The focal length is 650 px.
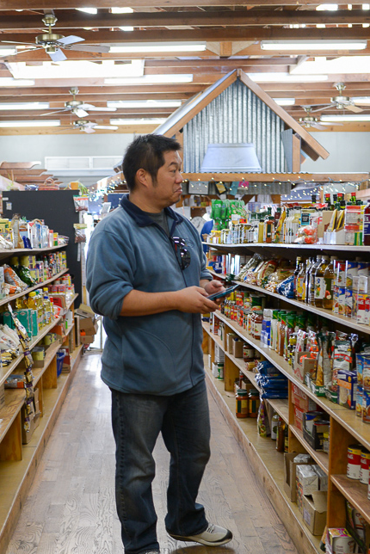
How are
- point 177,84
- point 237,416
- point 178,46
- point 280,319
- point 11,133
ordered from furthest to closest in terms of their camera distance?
point 11,133 → point 177,84 → point 178,46 → point 237,416 → point 280,319

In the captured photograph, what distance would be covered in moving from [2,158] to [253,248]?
11693 millimetres

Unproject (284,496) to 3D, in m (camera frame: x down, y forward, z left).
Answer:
(1.32, 3.85, -0.60)

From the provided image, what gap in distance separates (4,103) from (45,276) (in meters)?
5.77

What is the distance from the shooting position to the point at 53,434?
5686 mm

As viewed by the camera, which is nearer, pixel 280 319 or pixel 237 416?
pixel 280 319

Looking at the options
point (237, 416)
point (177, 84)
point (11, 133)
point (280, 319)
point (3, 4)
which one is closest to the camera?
point (280, 319)

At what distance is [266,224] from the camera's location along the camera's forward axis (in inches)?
196

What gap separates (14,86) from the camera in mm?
11165

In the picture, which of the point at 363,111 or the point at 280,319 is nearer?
the point at 280,319

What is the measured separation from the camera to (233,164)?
10672 mm

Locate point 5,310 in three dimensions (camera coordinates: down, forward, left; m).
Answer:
(0.27, 5.17, 1.44)

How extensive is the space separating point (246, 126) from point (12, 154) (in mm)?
7069

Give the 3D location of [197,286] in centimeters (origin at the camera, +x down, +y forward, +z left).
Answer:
(5, 310, -6)

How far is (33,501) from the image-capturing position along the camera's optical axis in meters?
4.18

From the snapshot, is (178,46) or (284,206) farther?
(178,46)

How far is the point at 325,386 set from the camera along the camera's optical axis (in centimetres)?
326

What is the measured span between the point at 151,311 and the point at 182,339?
25cm

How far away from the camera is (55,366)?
7.25 meters

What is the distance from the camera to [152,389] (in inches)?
119

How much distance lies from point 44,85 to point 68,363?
5286mm

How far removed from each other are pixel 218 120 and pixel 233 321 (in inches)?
234

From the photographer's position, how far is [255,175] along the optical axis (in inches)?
416
